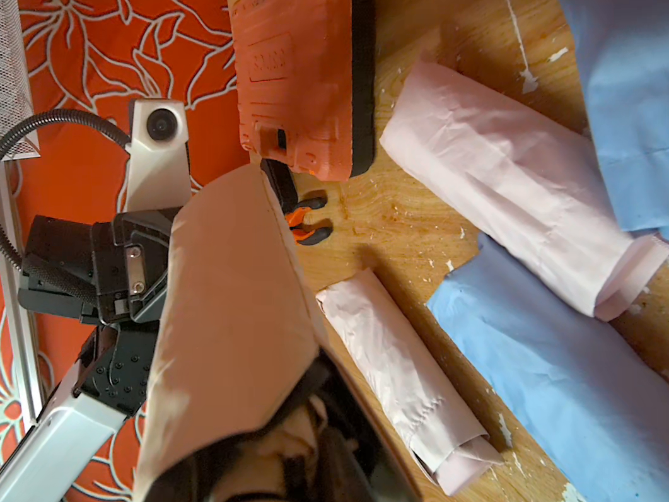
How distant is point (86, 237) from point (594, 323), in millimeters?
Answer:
339 mm.
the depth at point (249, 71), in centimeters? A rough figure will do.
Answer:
51 cm.
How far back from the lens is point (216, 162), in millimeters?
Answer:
769 mm.
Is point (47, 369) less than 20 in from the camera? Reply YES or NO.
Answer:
NO.
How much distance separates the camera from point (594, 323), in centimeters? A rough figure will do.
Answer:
24 cm.
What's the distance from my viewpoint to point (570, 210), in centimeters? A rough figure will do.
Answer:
21 cm.
